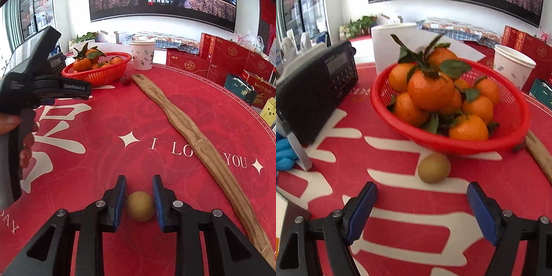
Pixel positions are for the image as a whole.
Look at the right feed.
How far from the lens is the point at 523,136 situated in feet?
0.305

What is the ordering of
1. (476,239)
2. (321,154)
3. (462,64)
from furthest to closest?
(321,154) > (462,64) > (476,239)

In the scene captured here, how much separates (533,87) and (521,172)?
3.837 ft

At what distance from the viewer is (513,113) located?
0.136 meters

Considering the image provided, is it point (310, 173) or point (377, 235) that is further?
point (310, 173)

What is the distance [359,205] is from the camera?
80mm

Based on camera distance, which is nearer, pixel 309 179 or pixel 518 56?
pixel 309 179

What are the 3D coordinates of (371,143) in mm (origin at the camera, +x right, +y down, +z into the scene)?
(-46, 6, 154)

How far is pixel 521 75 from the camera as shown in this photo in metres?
0.155

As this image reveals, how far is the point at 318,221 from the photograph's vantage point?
6.3 centimetres

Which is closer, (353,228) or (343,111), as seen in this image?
(353,228)

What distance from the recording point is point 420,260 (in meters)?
0.081

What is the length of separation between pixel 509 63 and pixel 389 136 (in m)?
0.193

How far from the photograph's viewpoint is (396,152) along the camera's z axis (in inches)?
5.73

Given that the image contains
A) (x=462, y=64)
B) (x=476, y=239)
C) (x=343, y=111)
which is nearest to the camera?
(x=476, y=239)

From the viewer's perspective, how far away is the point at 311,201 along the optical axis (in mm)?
110

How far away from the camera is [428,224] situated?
3.94 inches

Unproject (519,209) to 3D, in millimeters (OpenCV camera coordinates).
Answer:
(100, 68, 98)

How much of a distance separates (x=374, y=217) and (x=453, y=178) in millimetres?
78

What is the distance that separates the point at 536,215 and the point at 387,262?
0.147m

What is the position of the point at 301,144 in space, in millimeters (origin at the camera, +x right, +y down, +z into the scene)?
(-146, 6, 146)

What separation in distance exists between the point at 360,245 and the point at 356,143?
0.106 metres

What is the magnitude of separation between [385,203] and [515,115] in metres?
0.160
